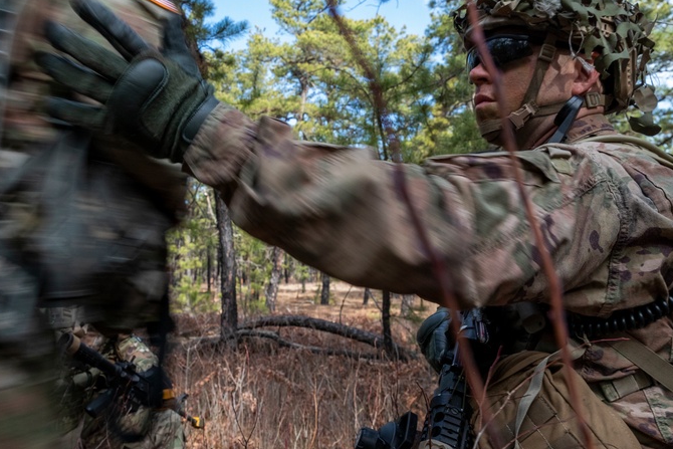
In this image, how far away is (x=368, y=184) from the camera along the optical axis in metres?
0.98

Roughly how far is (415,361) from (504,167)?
220 inches

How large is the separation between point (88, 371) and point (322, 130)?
11.6 m

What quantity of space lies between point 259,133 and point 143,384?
240 cm

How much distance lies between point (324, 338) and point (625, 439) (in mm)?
7183

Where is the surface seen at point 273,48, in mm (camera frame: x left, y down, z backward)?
(2631, -7313, -22059)

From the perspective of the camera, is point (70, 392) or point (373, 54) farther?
point (373, 54)

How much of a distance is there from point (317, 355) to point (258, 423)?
3.34 m

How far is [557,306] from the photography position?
0.54 metres

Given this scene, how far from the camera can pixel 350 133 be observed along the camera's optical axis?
27.2ft

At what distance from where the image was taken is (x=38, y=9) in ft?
3.32

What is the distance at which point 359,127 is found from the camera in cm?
725

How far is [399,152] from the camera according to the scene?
0.58m

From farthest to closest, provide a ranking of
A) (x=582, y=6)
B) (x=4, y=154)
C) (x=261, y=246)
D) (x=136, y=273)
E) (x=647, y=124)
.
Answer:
(x=261, y=246), (x=647, y=124), (x=582, y=6), (x=136, y=273), (x=4, y=154)

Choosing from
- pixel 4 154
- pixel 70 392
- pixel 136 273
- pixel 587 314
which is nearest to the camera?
pixel 4 154

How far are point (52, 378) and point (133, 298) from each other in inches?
9.2

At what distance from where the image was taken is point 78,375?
3329 mm

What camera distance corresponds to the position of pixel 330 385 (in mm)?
4383

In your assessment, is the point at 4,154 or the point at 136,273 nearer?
the point at 4,154

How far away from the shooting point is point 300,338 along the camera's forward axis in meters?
8.27

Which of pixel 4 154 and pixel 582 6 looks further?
pixel 582 6

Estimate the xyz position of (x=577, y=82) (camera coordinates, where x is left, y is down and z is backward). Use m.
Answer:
(-0.82, -0.49, -1.96)

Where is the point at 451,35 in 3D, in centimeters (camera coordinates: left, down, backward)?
(-184, -307, -890)
